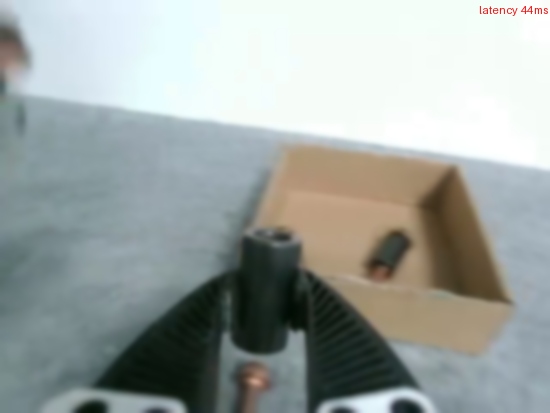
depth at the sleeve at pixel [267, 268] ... 4.6 inches.
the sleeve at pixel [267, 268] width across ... 0.7 inches.
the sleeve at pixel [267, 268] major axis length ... 1.6 inches.
